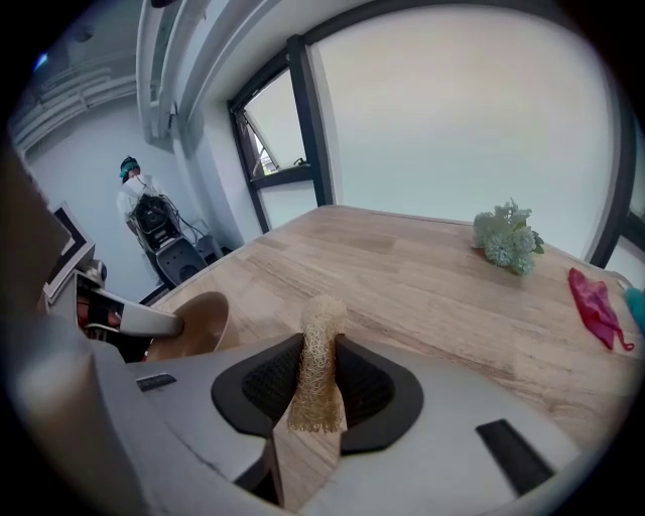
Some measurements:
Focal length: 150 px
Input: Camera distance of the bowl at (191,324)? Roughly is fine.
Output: roughly 14 centimetres
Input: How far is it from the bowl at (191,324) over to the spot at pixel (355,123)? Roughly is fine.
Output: roughly 100 centimetres
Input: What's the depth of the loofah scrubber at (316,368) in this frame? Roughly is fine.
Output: roughly 9 centimetres
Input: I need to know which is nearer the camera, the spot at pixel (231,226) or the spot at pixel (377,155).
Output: the spot at pixel (377,155)
